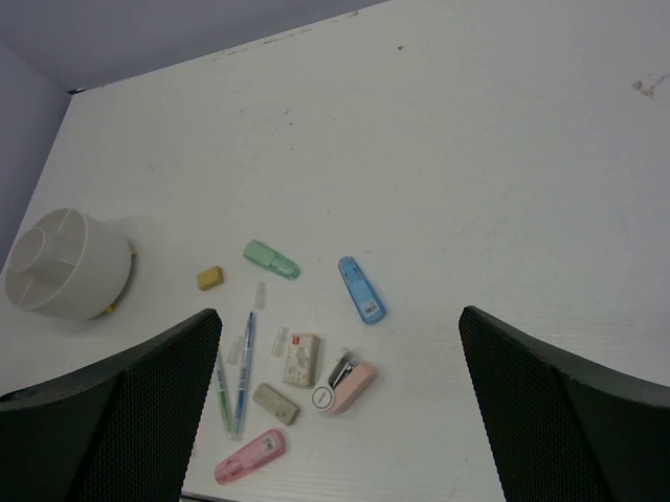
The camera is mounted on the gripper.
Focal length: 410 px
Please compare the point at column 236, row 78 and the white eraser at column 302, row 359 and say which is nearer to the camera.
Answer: the white eraser at column 302, row 359
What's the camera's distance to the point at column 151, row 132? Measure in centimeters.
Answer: around 73.0 centimeters
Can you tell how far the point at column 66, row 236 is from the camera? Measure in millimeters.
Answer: around 555 millimeters
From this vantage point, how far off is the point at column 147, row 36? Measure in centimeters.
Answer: around 77.1 centimeters
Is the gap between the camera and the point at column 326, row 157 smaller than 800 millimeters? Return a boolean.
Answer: true
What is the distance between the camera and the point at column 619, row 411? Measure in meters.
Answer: around 0.063 meters
